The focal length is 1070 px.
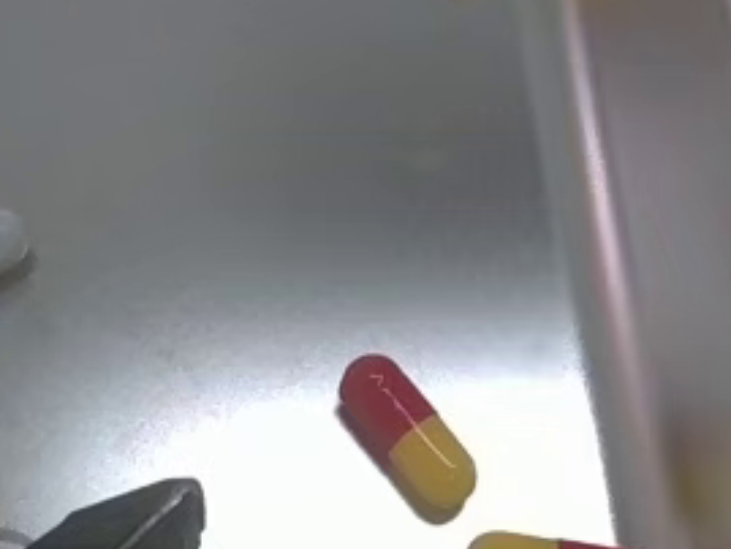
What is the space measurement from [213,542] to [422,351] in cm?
3.3

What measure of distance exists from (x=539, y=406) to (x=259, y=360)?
3.3 centimetres

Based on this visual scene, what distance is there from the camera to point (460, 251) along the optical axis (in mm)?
134

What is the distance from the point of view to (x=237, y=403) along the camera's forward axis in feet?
0.407

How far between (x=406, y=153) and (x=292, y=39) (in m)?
0.024

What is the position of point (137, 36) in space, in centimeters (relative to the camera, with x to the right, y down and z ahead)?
(-3.1, -3.1, 14.9)

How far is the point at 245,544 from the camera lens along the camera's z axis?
0.380 ft

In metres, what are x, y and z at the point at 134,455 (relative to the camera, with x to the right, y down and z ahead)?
(-0.026, 0.021, 0.120)

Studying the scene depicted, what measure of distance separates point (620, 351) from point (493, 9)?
5.2cm

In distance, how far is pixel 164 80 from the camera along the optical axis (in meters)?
0.146

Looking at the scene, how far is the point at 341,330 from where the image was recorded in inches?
5.09

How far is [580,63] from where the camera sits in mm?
148

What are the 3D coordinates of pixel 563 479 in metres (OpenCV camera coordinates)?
(0.023, 0.024, 0.121)

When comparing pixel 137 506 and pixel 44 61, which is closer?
pixel 137 506

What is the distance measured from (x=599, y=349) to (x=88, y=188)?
6.7 cm

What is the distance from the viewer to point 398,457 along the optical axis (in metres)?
0.117

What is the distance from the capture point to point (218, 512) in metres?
0.118

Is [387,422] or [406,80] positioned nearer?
[387,422]

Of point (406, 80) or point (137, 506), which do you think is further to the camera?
point (406, 80)

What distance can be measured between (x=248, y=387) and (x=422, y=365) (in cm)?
2.1

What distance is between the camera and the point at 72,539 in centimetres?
8.8
